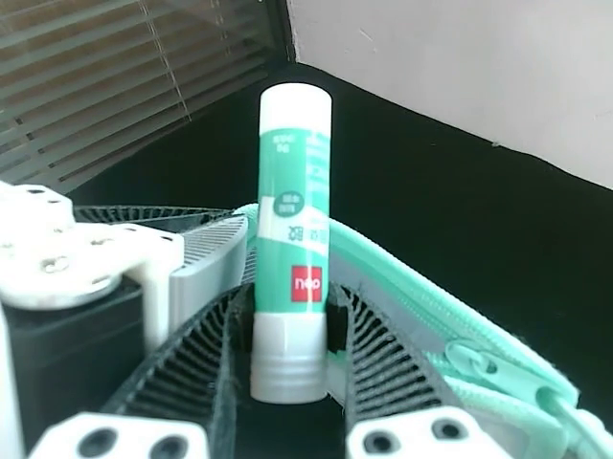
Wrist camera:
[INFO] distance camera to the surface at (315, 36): 62.3 centimeters
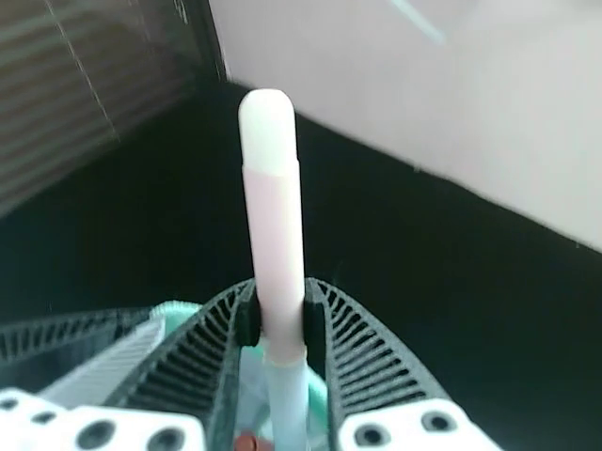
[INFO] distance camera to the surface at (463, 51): 37.4 centimeters
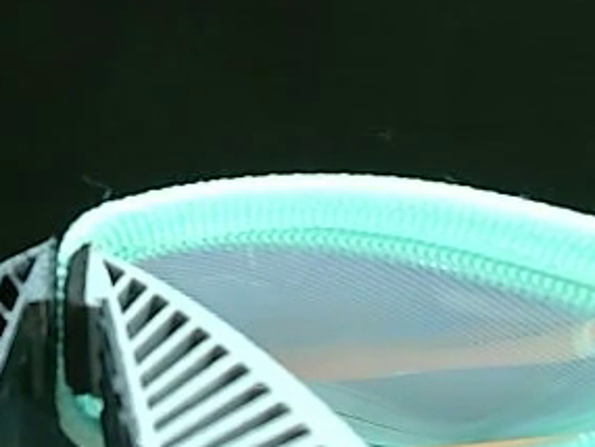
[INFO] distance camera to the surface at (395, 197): 15.7 centimeters
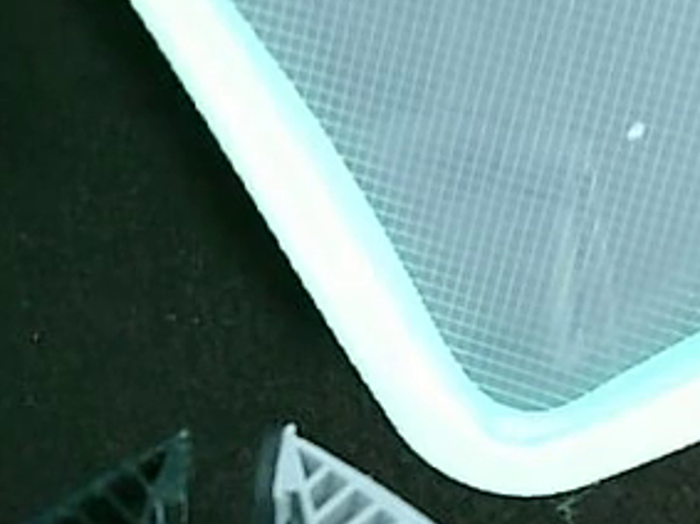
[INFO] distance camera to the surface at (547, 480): 16.5 centimeters
